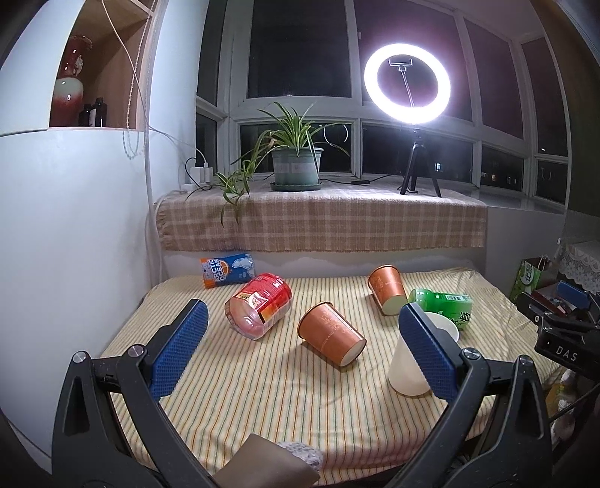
Q: Let me know the depth of the striped tablecloth at pixel [263, 394].
A: About 9.3in
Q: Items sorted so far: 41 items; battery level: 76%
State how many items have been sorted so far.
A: 41 items
Q: Find the depth of the white cup at pixel [409, 370].
A: About 8.2in
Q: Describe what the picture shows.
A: Two dark gripper arms with blue pads reach over a striped surface holding paper cups, a white container and drink containers, with a plant and a lit lamp by the windows behind.
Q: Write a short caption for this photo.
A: Cups and drink containers lie scattered on a striped cloth in front of a robot's grippers.
Q: Please tell me the depth of the blue can at pixel [227, 270] as seen from the camera.
A: About 19.1in
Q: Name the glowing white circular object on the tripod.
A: It is a ring light.
Q: camera to the green bottle at pixel [446, 304] distance pls
A: About 12.5in
